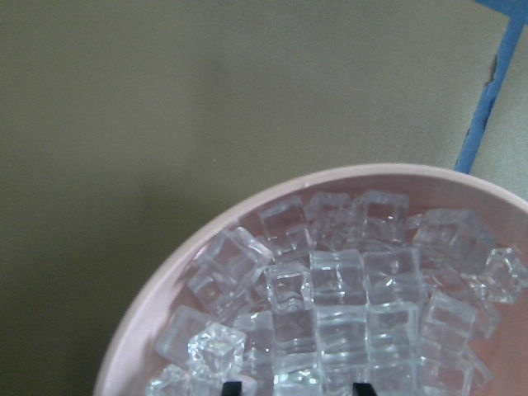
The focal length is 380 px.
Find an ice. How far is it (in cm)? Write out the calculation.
Location: (338, 272)
Edges: (336, 252), (339, 304)
Size in the image = √((339 - 336)² + (304 - 252)²) = 52 px
Real size ≈ 2.3 cm
Distance = focal length × real size / size in the image = 380 × 2.3 / 52 = 16.8 cm
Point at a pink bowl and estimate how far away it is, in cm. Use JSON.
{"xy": [130, 362], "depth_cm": 15.0}
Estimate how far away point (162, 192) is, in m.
0.22
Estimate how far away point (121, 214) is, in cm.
21.6
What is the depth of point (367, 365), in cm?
17.5
